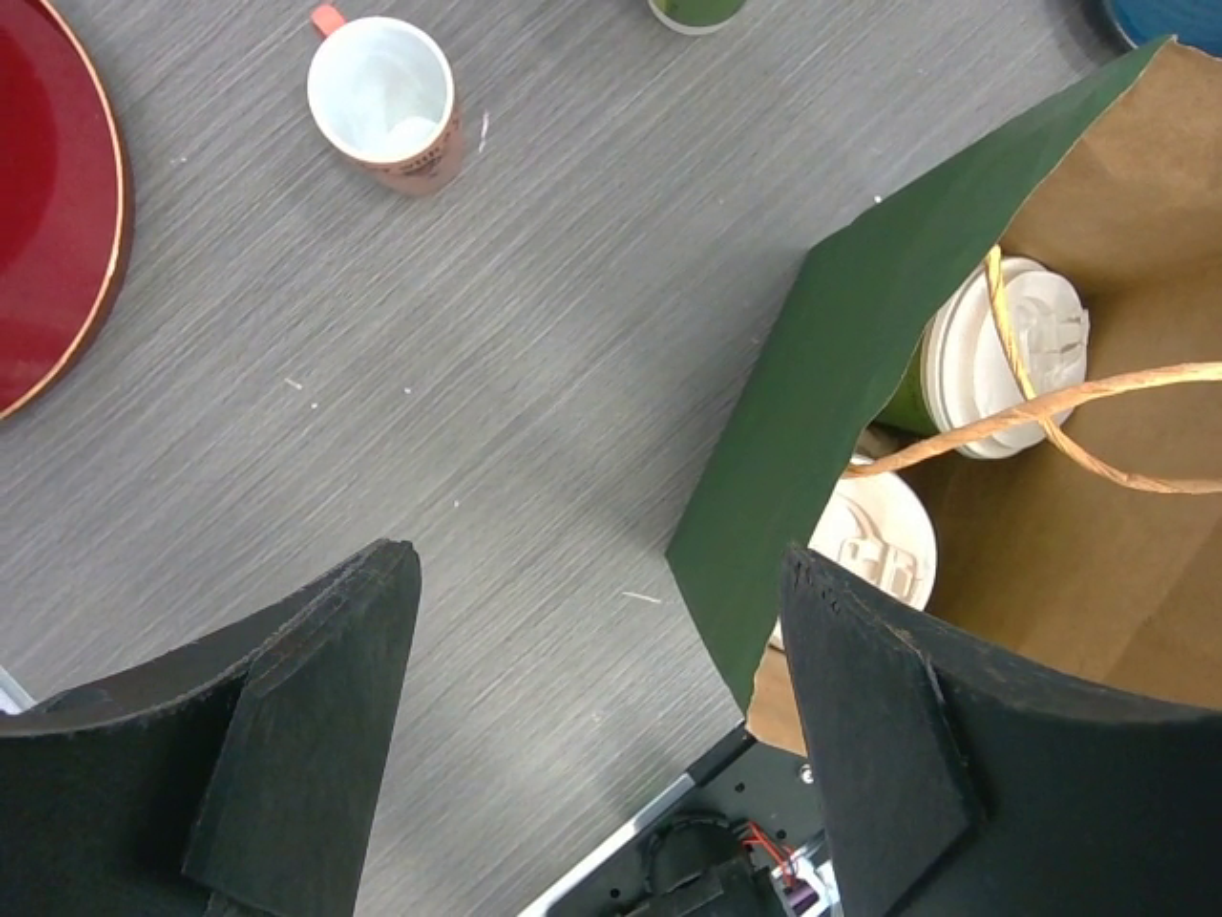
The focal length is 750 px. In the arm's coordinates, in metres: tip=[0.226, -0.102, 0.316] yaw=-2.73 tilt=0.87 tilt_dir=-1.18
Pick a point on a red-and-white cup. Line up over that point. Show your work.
Red-and-white cup: pixel (379, 85)
Spot straight below the gripper: (589, 487)
Gap right in the picture ~ -0.109 m
Gap up in the picture ~ 0.215 m
Picture right, in the arm's axes = (cos(yaw), sin(yaw)) = (cos(-2.73), sin(-2.73)) = (-0.916, -0.400)
Picture up, in the arm's axes = (-sin(yaw), cos(yaw)) = (0.400, -0.916)
Move = gap right * picture right + gap up * picture up = -0.109 * (-0.916, -0.400) + 0.215 * (0.400, -0.916) = (0.186, -0.153) m
Goal = tip + move = (0.226, -0.102) + (0.186, -0.153) = (0.412, -0.255) m
Length of the move = sqrt(0.186**2 + (-0.153)**2) = 0.241 m
Lined up to begin with (within 0.02 m)? 0.241 >= 0.02, so no
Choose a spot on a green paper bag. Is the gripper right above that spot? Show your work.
Green paper bag: pixel (1066, 568)
Spot straight below the gripper: (589, 487)
Gap right in the picture ~ 0.187 m
Gap up in the picture ~ -0.025 m
Picture right, in the arm's axes = (cos(yaw), sin(yaw)) = (cos(-2.73), sin(-2.73)) = (-0.916, -0.400)
Picture up, in the arm's axes = (-sin(yaw), cos(yaw)) = (0.400, -0.916)
Move = gap right * picture right + gap up * picture up = 0.187 * (-0.916, -0.400) + (-0.025) * (0.400, -0.916) = (-0.181, -0.052) m
Goal = tip + move = (0.226, -0.102) + (-0.181, -0.052) = (0.045, -0.154) m
Length of the move = sqrt((-0.181)**2 + (-0.052)**2) = 0.188 m
Lined up (within 0.02 m)? 0.188 >= 0.02, so no
